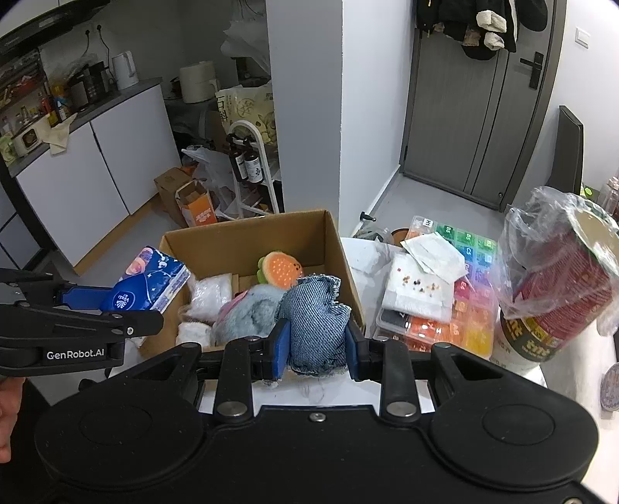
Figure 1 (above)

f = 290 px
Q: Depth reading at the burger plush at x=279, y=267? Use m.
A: 0.337 m.
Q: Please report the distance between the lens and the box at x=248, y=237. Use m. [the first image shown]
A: 0.335 m.
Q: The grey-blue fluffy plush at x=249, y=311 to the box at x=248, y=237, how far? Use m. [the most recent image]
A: 0.105 m.
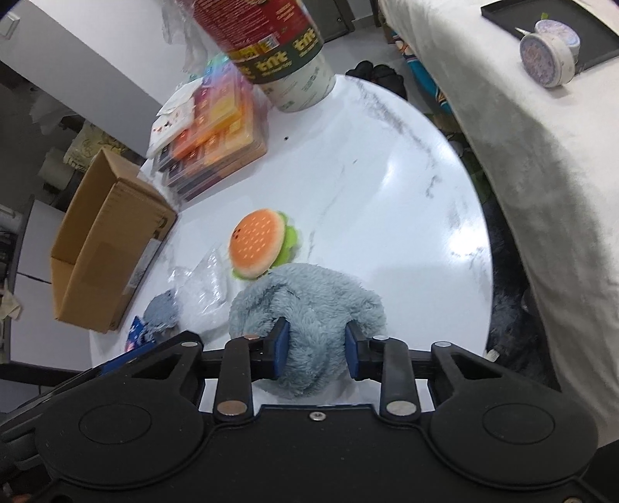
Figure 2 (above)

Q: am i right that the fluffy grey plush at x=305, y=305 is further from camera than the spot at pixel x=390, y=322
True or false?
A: False.
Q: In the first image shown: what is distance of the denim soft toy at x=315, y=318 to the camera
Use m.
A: 0.139 m.
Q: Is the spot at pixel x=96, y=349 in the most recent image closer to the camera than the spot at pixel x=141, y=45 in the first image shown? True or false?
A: True.
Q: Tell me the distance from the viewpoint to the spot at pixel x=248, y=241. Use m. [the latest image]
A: 0.226 m.
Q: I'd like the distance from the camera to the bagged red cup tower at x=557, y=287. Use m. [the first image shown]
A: 0.172 m.
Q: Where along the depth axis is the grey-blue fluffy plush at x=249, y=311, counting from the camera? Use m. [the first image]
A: 0.262 m.
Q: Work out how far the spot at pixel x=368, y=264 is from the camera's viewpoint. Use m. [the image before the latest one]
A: 0.409 m.
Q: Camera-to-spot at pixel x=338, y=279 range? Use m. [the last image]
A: 0.150 m.
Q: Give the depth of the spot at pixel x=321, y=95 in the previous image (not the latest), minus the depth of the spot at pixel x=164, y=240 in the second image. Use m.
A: 0.437 m.
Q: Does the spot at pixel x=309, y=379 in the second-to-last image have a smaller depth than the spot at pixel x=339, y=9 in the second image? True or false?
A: True.
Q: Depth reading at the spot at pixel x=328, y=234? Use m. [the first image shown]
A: 0.334 m.
